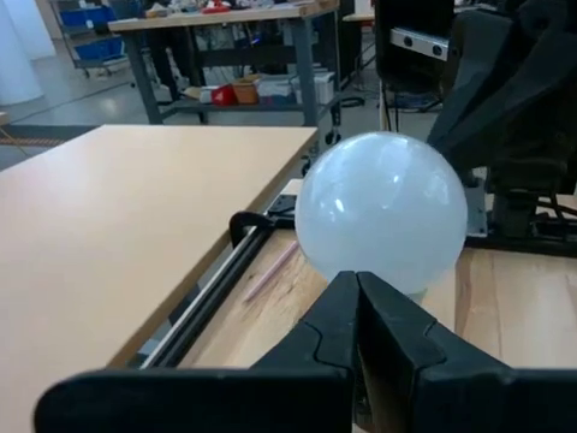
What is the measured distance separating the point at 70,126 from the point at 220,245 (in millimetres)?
3786

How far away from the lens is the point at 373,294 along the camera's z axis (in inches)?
3.40

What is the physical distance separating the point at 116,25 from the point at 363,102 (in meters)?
2.010

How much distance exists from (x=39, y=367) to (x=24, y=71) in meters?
5.665

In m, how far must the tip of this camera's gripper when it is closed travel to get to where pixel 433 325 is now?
0.039

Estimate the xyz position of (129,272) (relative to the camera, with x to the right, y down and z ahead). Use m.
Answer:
(-0.233, 0.082, 0.592)

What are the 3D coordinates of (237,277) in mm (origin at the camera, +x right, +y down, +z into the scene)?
(-70, 85, 552)

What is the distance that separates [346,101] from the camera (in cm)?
346.3

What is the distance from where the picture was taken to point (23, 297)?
0.575m

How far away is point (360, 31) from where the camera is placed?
136.43 inches

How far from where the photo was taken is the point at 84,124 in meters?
3.730

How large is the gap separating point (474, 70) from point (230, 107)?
2578mm

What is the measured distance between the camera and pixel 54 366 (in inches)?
17.97

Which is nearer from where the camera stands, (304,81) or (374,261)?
(374,261)

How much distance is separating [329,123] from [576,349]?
2.663 metres

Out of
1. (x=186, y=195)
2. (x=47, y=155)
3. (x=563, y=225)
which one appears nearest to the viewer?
(x=563, y=225)

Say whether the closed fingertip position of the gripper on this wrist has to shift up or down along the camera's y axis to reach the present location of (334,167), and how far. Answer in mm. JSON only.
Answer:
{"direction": "up", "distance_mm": 38}

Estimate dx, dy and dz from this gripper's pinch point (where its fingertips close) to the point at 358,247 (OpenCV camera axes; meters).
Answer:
(0.005, -0.010, 0.022)

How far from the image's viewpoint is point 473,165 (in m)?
0.161

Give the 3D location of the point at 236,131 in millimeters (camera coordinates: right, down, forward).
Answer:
(-142, -235, 1097)

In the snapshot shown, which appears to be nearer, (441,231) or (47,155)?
(441,231)

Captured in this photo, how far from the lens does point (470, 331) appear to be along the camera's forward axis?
41.7cm

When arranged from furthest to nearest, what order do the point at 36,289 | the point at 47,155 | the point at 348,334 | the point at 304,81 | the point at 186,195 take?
the point at 304,81
the point at 47,155
the point at 186,195
the point at 36,289
the point at 348,334

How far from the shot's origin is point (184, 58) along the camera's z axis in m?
3.049

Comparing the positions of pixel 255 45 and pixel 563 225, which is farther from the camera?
pixel 255 45

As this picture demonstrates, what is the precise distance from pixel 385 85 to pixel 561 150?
4.40 inches

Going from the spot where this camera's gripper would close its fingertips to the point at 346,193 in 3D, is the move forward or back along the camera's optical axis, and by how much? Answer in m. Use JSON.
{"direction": "forward", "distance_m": 0.026}
